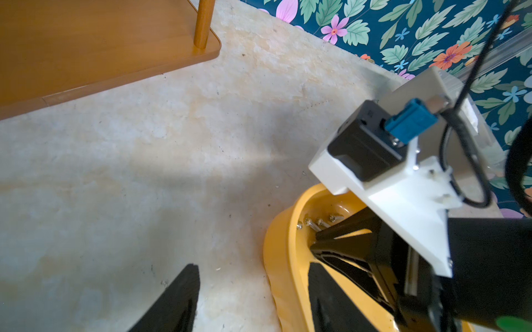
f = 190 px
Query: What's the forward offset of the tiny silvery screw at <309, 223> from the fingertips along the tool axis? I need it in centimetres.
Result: 8.8cm.
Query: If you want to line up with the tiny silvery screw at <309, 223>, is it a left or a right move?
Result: Right.
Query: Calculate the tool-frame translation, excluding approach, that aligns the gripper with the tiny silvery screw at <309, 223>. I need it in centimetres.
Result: 5.2cm to the right, 5.2cm down.
